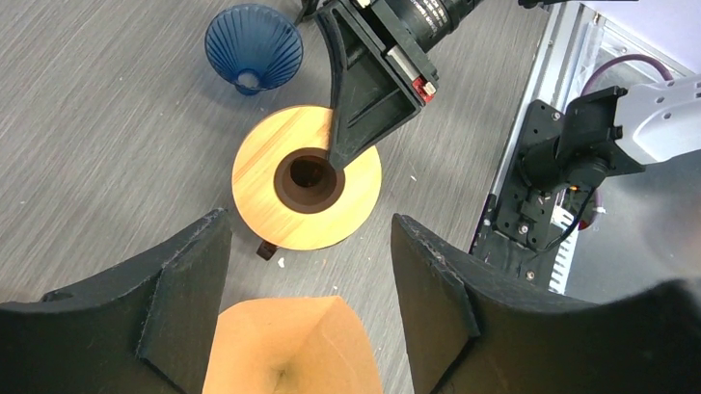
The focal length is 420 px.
<question>which way to nudge the arm for the round wooden disc at pixel (x=294, y=129), left or right</question>
<answer>To reach the round wooden disc at pixel (x=294, y=129), the hand has to go left.</answer>
<question>How far from the camera would you say the filter at pixel (x=252, y=37) is, in centimetres? Roughly is fine.</question>
<answer>Along the camera's viewing axis, the filter at pixel (x=252, y=37) is 44 cm out.</answer>
<question>Ignoring left-right and up-down, how far ahead of the fingers along the approach axis is the round wooden disc at pixel (x=294, y=129), in centimetres? Roughly is fine.</question>
<answer>To be level with the round wooden disc at pixel (x=294, y=129), the gripper must still advance 15 cm.</answer>
<question>Can you confirm the filter at pixel (x=252, y=37) lies to the right of the end effector?</question>
<answer>No.</answer>
